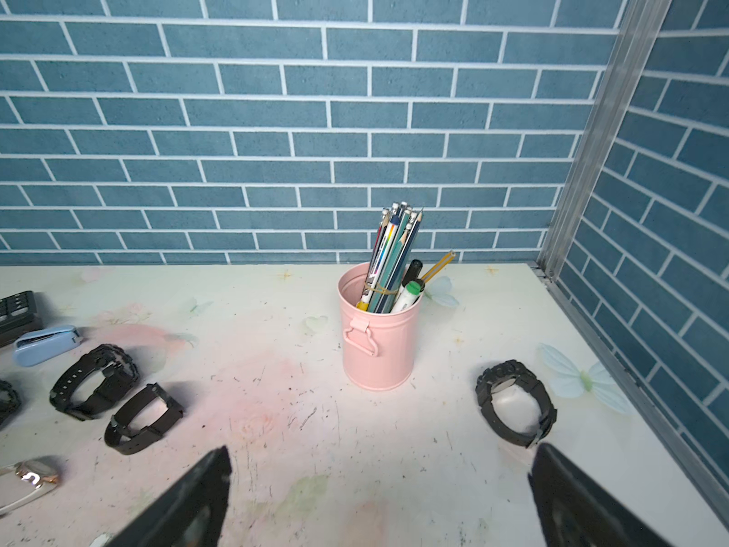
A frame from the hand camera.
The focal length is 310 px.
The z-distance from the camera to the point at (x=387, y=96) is 48 cm.
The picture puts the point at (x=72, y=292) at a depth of 52 cm.
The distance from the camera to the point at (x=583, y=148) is 51 cm.
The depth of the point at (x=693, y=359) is 36 cm.
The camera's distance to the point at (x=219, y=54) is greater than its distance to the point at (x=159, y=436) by 13 cm.
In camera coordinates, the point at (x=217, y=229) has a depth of 59 cm.
